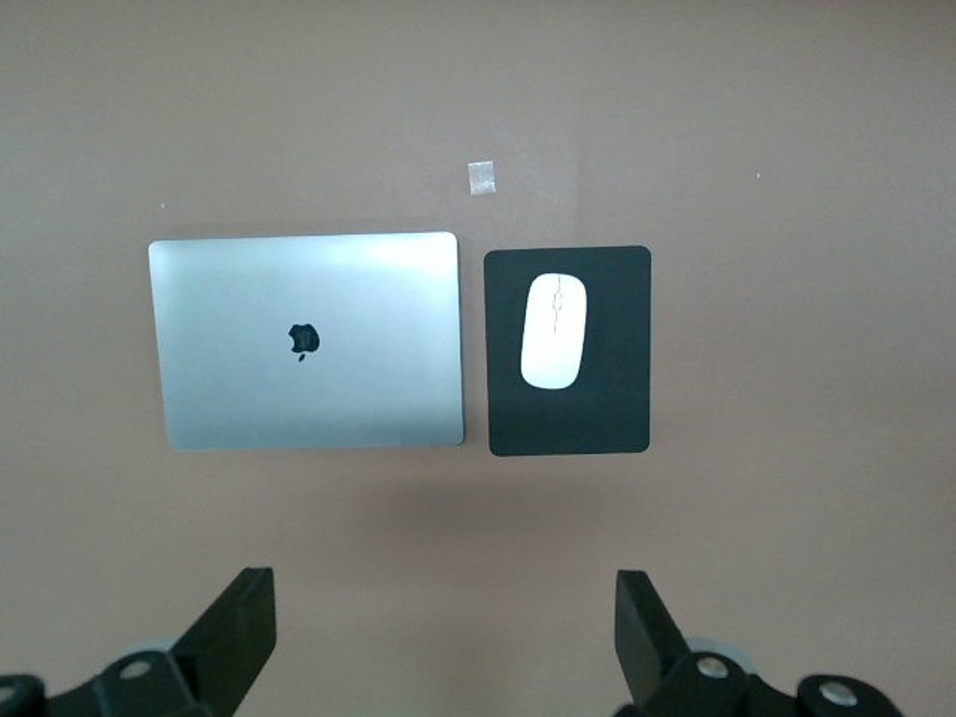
### If the white mouse seen at [556, 314] were nudged slightly to the left in the image, would the gap between it and the laptop seen at [300, 342] in the photo shrink?
(a) yes
(b) no
a

### If the image centre were the origin and the x-axis pointed right, would the laptop seen at [300, 342]'s x value be positive or negative?
(a) negative
(b) positive
a

### The white mouse seen at [556, 314] is bigger than the laptop seen at [300, 342] in real life: true or false?
(a) true
(b) false
b

